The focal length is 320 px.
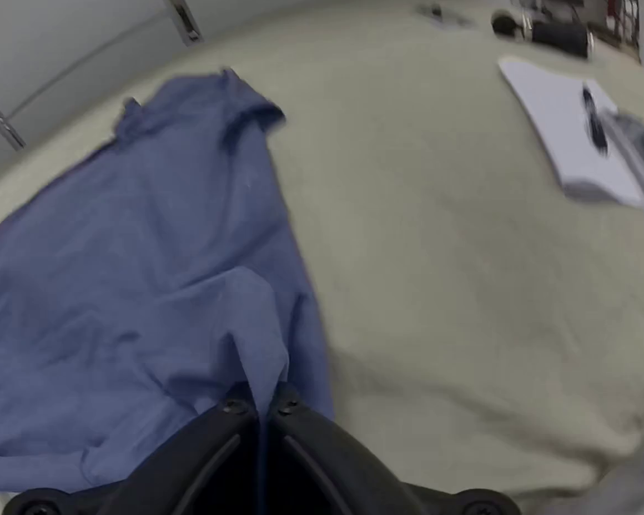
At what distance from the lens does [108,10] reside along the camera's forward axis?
0.82m

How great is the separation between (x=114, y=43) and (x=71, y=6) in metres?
0.27

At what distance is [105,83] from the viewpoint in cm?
104.6

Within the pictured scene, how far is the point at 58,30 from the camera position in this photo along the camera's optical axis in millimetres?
762

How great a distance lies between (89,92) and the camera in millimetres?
1035

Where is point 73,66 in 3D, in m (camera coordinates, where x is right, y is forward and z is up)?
(-1.043, 0.913, 0.861)

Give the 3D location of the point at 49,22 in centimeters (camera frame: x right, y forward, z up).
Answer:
(-106.9, 71.4, 101.3)

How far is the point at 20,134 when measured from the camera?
963 millimetres

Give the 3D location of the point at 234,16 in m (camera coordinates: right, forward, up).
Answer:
(-0.330, 1.079, 1.053)

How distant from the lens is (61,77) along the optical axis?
3.005 feet

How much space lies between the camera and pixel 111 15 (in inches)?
33.31

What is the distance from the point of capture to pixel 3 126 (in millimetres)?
882

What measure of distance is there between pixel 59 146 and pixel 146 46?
3.162 ft

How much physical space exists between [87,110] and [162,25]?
87.2 cm

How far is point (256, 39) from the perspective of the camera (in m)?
0.45
